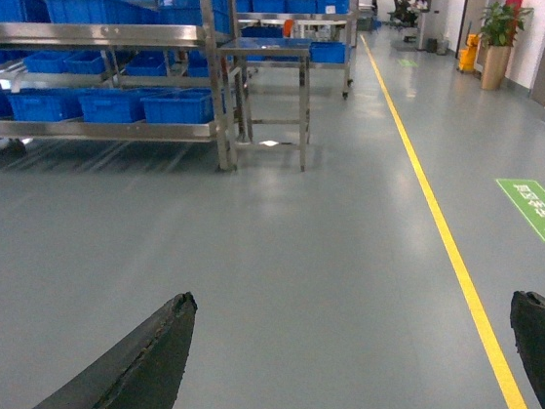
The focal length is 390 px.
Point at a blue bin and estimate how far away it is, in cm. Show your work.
Pixel: (170, 104)
Edges: (144, 106), (212, 106)
Apparent size = 212 − 144 = 68 px
Real size ≈ 39.5 cm
Depth = focal length × real size ÷ apparent size = 390 × 39.5 ÷ 68 = 226.5 cm
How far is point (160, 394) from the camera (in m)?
0.08
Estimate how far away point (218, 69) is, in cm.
233.1
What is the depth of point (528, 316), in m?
0.09
